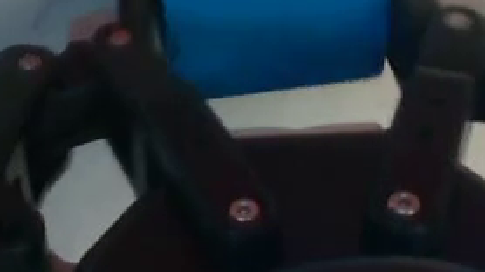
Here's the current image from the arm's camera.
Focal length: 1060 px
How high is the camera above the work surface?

243 mm

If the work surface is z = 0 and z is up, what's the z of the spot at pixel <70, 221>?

0 mm

